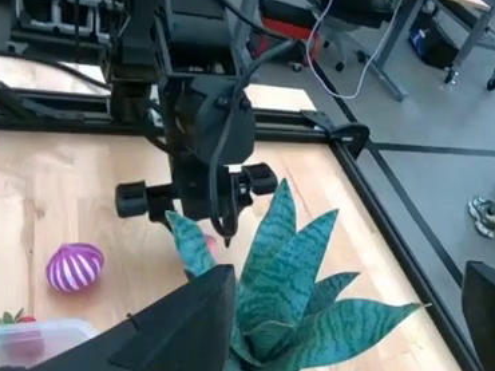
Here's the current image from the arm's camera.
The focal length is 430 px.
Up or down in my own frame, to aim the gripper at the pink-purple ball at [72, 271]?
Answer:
Move the gripper down.
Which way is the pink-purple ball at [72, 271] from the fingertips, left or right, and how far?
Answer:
That's 25.5cm to the left.
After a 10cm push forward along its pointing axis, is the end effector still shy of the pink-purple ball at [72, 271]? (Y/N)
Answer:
Y
